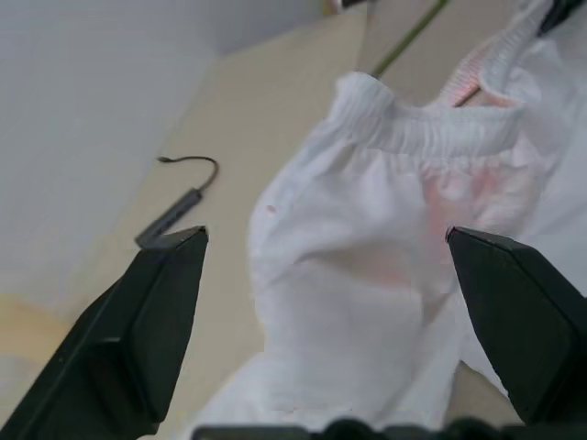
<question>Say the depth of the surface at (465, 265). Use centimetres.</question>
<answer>9.6 centimetres from the camera.</answer>
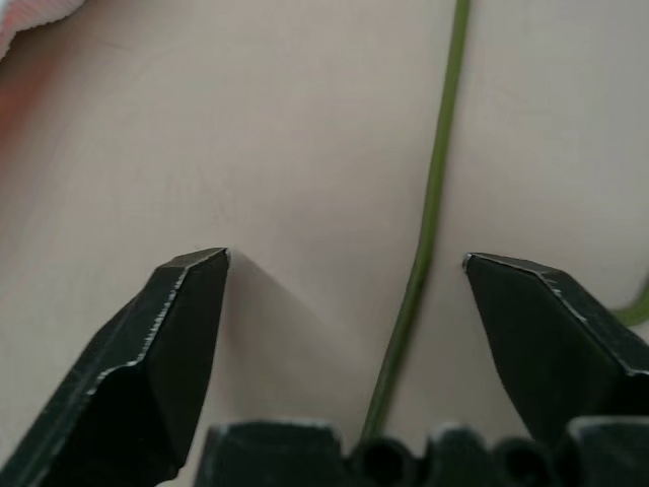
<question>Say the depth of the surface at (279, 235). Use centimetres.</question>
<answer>11.1 centimetres from the camera.</answer>
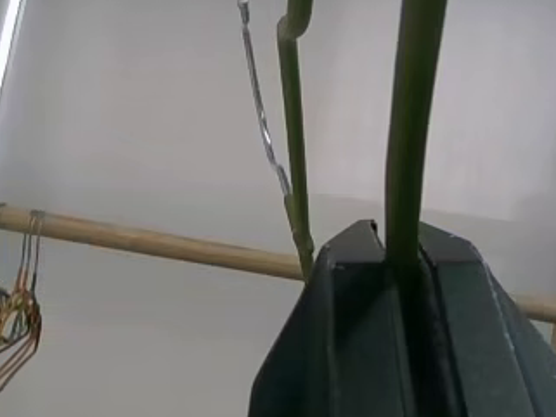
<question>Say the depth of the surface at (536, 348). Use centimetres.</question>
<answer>6.9 centimetres from the camera.</answer>
